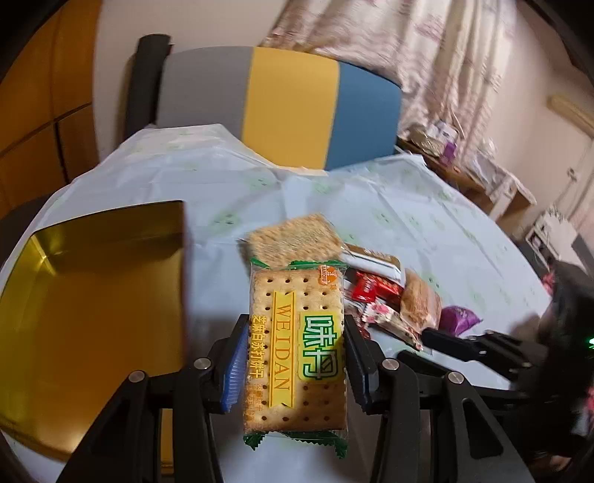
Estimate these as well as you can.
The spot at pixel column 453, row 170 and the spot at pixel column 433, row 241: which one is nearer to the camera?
spot at pixel column 433, row 241
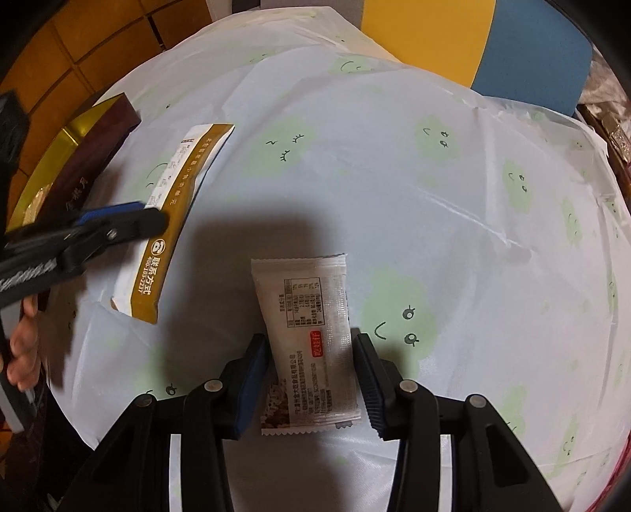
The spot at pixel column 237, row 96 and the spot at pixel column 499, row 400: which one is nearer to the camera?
spot at pixel column 499, row 400
